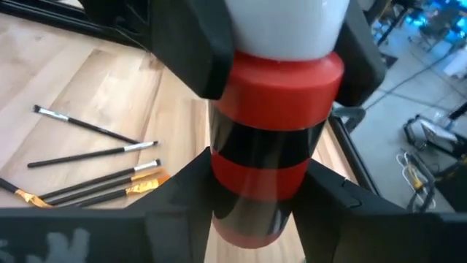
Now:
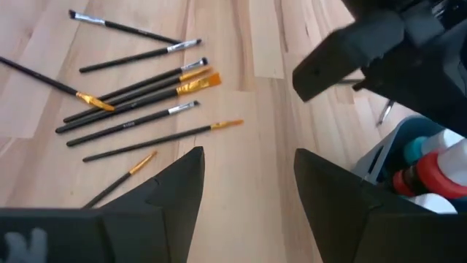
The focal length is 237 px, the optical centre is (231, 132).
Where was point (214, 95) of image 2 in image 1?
hidden
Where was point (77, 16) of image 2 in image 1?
[42, 111]
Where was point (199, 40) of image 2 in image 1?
[156, 142]
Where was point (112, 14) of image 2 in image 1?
[77, 112]
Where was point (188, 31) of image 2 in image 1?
[147, 133]
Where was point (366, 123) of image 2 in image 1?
hidden
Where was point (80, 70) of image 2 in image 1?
[28, 165]
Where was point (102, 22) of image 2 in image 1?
[66, 118]
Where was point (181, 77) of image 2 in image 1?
[132, 177]
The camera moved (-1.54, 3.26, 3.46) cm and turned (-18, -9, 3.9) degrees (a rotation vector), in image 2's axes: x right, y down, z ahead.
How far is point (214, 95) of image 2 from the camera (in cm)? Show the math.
Match in image 1: hidden, so can't triangulate
Depth ≈ 28.6 cm
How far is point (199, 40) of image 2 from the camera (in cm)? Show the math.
Match in image 1: (156, 142)
Lens distortion: small
Corrected for the turn = (156, 142) rotated by (18, 9, -3.9) degrees = (192, 71)
Disparity in y = 71 - 40 = 31 px
Pixels from centre = 71 - 132 = -61 px
Depth = (focal length × move down - pixels from centre × move ahead) / disparity = (237 × 3.26 - (-61) × 3.46) / 31 = (772.62 - (-211.06)) / 31 = 983.68 / 31 = 31.7 cm
